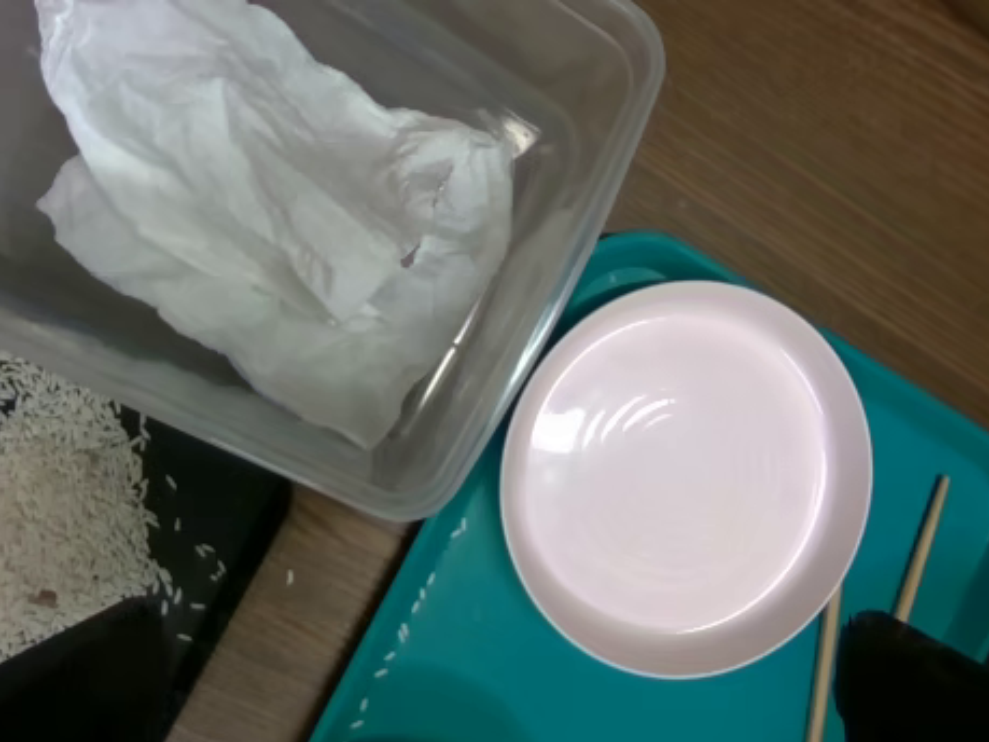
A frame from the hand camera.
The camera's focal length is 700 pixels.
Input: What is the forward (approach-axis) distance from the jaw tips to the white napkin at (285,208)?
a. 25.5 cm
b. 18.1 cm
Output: b. 18.1 cm
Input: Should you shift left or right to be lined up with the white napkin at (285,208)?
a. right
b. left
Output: b. left
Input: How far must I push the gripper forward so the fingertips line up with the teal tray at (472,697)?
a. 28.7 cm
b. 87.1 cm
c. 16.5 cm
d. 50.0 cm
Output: c. 16.5 cm
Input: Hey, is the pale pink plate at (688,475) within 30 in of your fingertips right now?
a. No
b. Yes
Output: b. Yes
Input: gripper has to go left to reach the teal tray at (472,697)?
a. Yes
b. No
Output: a. Yes
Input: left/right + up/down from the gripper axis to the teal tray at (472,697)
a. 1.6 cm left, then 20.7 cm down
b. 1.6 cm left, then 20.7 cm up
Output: a. 1.6 cm left, then 20.7 cm down
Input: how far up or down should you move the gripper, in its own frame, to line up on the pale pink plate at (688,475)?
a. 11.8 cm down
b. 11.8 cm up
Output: a. 11.8 cm down
